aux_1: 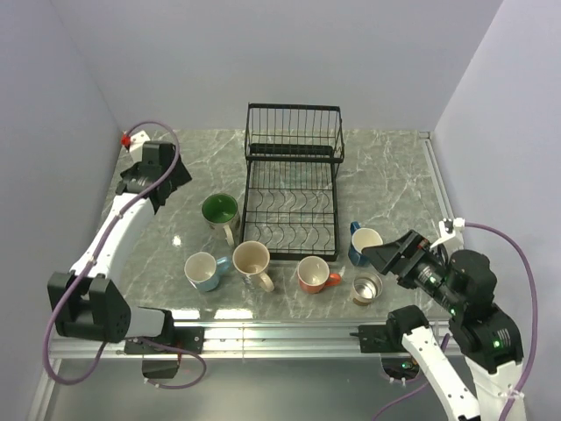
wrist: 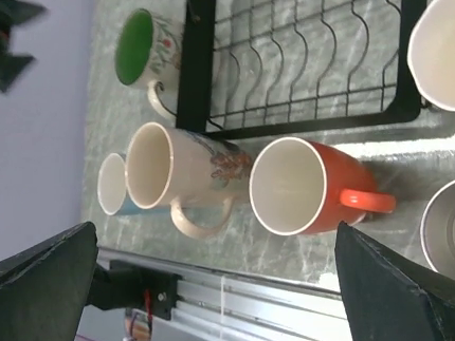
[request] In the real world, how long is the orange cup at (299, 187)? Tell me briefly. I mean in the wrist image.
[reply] Around 11.3cm, longest side.
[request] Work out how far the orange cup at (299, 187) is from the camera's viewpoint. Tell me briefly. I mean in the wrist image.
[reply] Close to 39.8cm.
